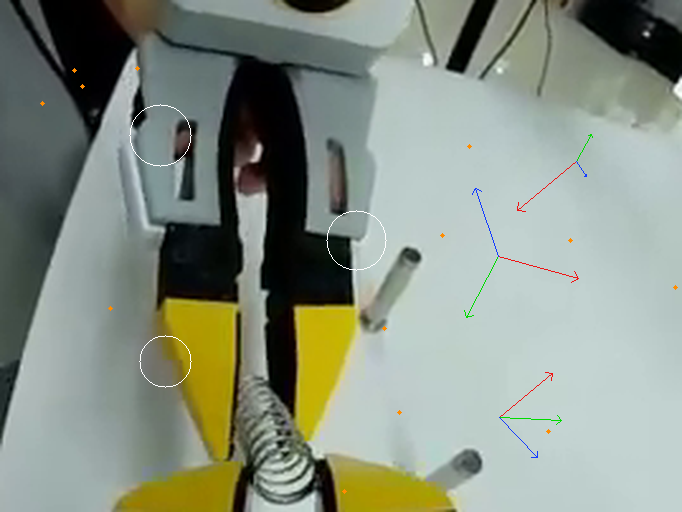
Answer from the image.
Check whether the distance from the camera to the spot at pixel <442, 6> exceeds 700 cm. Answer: No
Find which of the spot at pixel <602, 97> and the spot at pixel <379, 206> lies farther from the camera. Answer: The spot at pixel <602, 97>
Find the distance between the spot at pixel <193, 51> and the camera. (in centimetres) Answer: 15.7 cm
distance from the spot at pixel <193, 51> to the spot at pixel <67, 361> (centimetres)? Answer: 16.0 cm
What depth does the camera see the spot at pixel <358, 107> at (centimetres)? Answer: 17.9 cm
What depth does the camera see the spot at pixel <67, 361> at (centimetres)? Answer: 22.9 cm
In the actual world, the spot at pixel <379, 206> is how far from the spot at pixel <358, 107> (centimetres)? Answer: 20.3 cm
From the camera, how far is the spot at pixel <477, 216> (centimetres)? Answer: 40.9 cm
